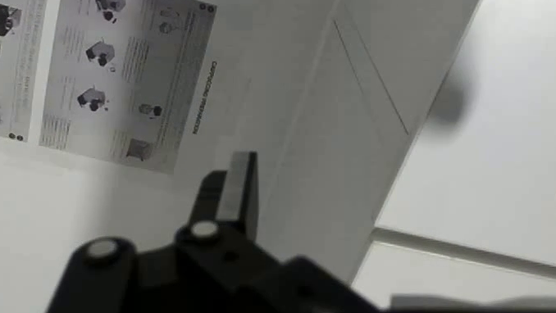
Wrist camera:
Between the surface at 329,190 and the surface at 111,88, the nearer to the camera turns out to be the surface at 329,190.
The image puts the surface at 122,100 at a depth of 49.3 cm.
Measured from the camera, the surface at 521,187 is 20.6 cm away.
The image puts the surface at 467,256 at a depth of 22.1 cm.
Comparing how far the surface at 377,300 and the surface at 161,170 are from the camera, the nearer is the surface at 377,300.
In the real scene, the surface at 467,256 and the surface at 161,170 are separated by 36.3 cm, point to point.
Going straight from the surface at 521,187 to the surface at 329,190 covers 13.3 cm.
